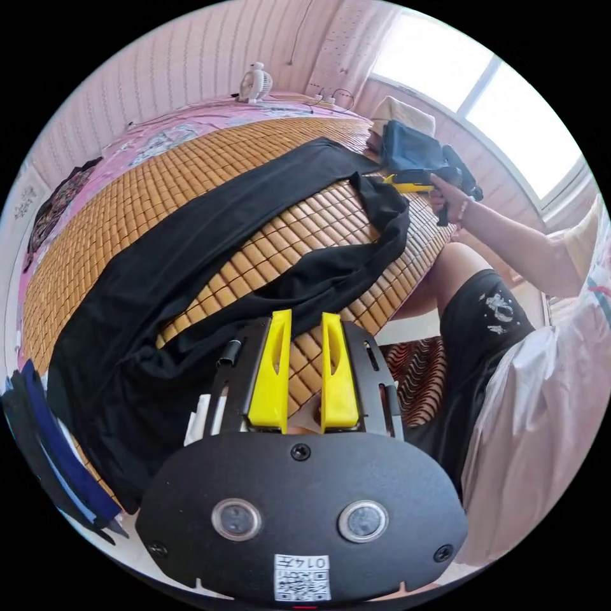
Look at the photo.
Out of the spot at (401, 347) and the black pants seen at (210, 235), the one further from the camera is the spot at (401, 347).
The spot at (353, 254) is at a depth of 355 millimeters.
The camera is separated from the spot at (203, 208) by 330 millimeters.
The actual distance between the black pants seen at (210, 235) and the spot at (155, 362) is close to 258 millimeters.
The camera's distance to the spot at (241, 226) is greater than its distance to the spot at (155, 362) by 108 millimeters.
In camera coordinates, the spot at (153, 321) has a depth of 245 millimeters.
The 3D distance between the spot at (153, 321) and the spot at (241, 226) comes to 250 millimeters.
